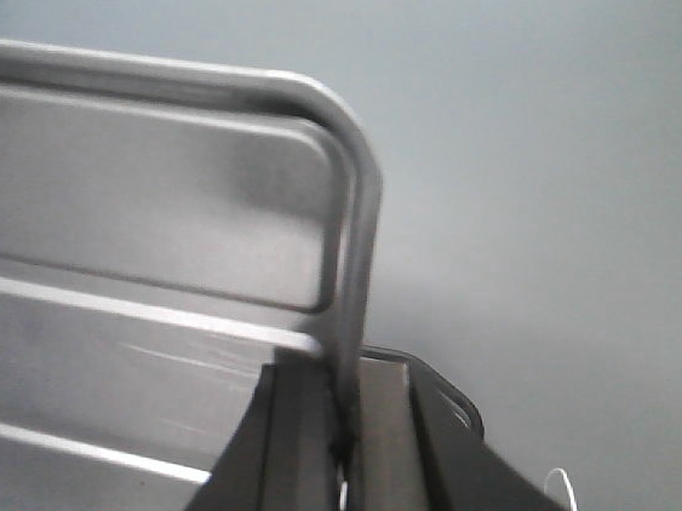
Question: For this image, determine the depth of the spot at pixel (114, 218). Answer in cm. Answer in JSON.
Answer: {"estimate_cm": 12.4}

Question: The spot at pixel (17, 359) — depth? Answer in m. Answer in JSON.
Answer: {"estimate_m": 0.144}

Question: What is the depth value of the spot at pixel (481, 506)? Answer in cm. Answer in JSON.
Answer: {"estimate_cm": 7.1}

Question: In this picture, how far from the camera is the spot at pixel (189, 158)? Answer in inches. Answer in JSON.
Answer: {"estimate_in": 4.6}

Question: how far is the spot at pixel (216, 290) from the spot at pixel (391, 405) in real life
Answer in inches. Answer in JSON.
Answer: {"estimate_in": 1.8}

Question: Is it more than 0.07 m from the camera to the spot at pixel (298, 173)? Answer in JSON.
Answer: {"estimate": true}

